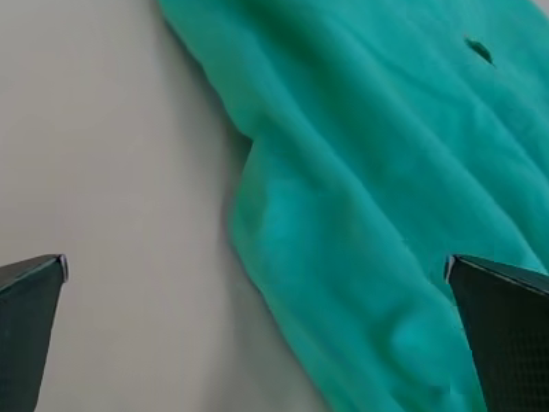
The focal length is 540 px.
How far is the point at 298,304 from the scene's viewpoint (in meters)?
0.155

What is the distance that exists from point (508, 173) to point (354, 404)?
112mm

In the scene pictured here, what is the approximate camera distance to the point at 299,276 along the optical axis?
0.514ft

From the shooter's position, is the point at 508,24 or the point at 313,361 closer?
the point at 313,361

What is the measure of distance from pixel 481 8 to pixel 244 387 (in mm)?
260

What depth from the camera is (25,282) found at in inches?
3.16

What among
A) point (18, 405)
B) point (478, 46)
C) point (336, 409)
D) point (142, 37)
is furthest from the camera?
point (478, 46)

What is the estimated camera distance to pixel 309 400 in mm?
145

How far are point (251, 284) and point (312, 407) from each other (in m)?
0.038

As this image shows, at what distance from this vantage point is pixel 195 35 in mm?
192

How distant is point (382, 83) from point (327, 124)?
0.024 m

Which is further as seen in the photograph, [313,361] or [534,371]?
[313,361]

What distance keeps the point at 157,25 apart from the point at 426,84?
107 mm

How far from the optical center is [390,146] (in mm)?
182

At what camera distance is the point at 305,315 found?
6.07 inches

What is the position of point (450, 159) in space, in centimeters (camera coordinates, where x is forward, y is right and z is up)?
(18.3, 5.8, 1.5)

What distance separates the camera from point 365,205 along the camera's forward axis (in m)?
0.161

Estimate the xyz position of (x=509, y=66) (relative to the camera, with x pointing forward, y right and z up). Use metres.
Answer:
(0.284, 0.119, 0.071)

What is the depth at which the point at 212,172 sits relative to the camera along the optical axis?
0.574 feet

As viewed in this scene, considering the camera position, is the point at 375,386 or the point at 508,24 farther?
the point at 508,24

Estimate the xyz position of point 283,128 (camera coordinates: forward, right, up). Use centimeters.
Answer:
(17.3, 0.3, 2.5)

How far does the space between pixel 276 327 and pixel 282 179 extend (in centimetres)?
4.5

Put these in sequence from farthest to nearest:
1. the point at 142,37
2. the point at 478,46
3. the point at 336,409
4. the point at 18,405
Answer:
the point at 478,46, the point at 142,37, the point at 336,409, the point at 18,405
